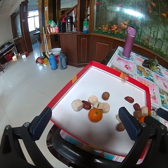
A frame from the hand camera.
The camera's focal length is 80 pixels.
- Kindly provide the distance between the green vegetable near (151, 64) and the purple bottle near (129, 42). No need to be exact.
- Just about 21 cm.
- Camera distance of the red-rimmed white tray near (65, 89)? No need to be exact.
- Around 21 cm.
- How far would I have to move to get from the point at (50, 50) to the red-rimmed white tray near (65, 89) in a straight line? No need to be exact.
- Estimated: 181 cm.
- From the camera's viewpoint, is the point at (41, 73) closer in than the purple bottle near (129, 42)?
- No
